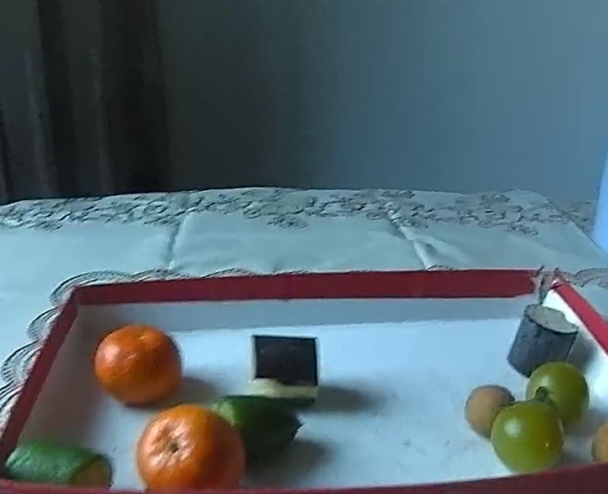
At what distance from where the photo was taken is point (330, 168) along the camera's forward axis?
1.31 m

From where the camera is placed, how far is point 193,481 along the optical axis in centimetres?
21.7

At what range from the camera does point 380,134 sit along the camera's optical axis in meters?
1.26

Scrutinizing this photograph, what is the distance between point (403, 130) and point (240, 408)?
1.07 m

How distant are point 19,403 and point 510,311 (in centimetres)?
30.5

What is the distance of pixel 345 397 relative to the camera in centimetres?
31.7

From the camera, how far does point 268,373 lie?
0.29 meters

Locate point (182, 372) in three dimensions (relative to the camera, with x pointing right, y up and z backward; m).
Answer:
(-0.066, -0.068, -0.333)

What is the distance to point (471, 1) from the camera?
1.15m

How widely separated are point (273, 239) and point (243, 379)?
0.23 metres

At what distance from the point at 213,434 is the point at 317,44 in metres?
1.12

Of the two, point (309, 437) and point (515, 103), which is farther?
point (515, 103)

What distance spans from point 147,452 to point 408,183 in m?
1.11

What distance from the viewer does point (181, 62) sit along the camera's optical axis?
1.31 m

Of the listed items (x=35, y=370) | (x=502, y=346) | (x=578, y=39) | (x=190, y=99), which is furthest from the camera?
(x=190, y=99)

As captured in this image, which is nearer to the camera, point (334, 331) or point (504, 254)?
point (334, 331)

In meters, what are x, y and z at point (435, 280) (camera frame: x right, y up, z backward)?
(0.084, -0.019, -0.394)

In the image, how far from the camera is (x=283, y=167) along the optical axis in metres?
1.33

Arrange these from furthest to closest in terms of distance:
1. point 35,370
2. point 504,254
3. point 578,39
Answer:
point 578,39
point 504,254
point 35,370

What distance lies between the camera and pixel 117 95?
1.26 metres

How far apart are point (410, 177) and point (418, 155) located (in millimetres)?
51

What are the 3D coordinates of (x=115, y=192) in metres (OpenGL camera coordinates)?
(-0.400, 0.123, -1.299)

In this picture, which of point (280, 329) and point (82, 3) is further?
point (82, 3)
